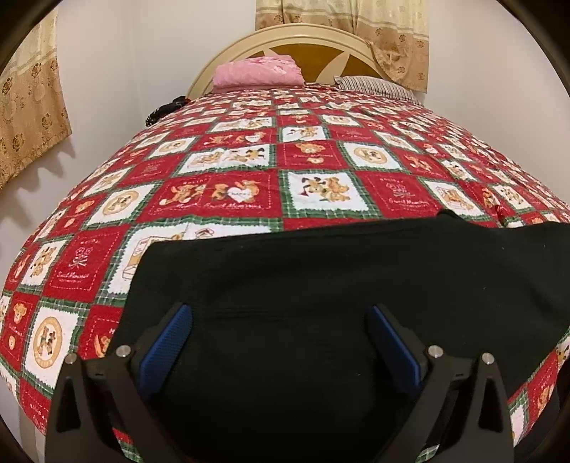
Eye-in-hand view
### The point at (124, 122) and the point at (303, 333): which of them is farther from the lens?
The point at (124, 122)

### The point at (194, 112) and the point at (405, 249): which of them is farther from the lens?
The point at (194, 112)

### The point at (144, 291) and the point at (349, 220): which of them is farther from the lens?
The point at (349, 220)

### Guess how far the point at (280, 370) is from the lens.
0.090 m

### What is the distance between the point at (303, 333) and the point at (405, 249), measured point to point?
0.092 m

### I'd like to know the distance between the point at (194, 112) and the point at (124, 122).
1.191 m

